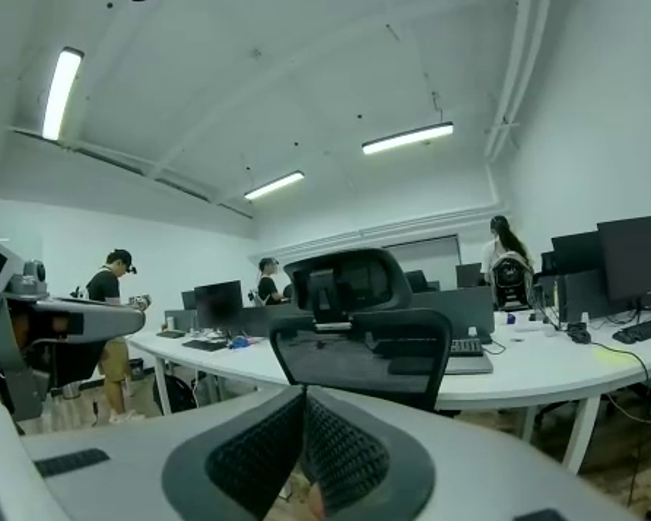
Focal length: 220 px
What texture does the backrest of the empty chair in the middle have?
It has a dark, see-through mesh texture.

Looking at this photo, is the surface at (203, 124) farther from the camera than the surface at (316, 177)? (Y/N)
N.

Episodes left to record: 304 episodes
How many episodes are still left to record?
304 episodes

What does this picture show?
It shows a wide-angle view of a bright office with white desks, computer monitors, a mesh chair and several people in the background.

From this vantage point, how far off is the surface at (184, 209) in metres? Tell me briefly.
About 3.78m.

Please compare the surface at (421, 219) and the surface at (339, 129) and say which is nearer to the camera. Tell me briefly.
The surface at (339, 129) is the nearer one.

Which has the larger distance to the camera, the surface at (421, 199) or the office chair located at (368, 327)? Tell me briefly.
It's the surface at (421, 199).

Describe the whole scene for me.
This is a white-walled office with long white desks that hold monitors, keyboards and cables. A dark mesh chair stands in the middle, and a few people are further back in the room. Bright tube lights hang from the white ceiling.

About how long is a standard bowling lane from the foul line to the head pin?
About 18 metres (60 feet)

